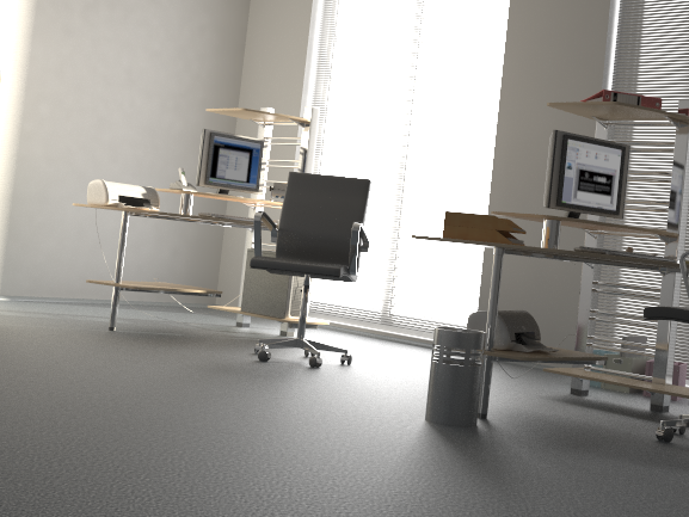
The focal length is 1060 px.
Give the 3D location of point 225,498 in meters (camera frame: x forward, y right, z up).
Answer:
(2.69, -0.30, -0.60)

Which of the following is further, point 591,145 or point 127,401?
point 591,145

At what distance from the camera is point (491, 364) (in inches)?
174

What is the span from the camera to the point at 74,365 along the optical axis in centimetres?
476

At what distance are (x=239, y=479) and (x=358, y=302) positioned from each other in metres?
5.30

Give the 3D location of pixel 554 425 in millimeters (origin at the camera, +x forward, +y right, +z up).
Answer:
(4434, 879, -697)

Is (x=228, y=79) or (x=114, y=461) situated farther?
(x=228, y=79)

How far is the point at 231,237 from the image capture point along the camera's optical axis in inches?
356

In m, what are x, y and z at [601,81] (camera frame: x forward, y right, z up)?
(6.56, 1.62, 1.11)

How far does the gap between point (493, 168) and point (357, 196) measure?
1435mm

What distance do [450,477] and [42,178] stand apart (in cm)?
547

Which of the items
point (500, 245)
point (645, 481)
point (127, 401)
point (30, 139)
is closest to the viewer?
point (645, 481)

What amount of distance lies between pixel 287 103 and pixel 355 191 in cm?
279

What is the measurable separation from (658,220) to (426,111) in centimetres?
205

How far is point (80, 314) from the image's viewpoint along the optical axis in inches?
285

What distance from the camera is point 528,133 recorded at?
22.7 ft

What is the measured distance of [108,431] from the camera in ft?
11.1

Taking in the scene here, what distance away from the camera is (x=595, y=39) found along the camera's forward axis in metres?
6.60

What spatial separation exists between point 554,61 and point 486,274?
58.3 inches

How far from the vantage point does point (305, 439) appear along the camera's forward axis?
140 inches

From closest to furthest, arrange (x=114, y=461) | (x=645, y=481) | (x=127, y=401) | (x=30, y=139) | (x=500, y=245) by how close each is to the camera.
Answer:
1. (x=114, y=461)
2. (x=645, y=481)
3. (x=127, y=401)
4. (x=500, y=245)
5. (x=30, y=139)

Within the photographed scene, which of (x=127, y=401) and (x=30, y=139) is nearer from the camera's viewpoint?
(x=127, y=401)

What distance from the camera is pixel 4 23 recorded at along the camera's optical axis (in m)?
7.57
